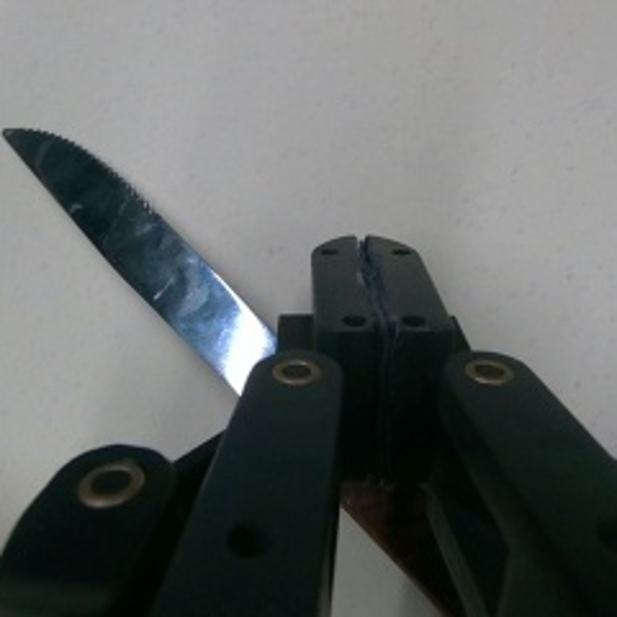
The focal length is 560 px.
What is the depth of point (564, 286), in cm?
10.4
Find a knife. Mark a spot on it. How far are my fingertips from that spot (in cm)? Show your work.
Where the fingertips would meet: pixel (374, 340), depth ≈ 11.2 cm
Knife: pixel (145, 253), depth ≈ 12.0 cm
Ahead = object depth − fingertip depth = 12.0 − 11.2 = 0.8 cm
Right of the fingertips ≈ -4.9 cm
Down from the fingertips ≈ -1.8 cm
Distance = √(ahead² + right² + down²) = √(0.8² + (-4.9)² + (-1.8)²) = 5.3 cm
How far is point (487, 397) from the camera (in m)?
0.071
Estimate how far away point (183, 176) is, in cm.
12.5
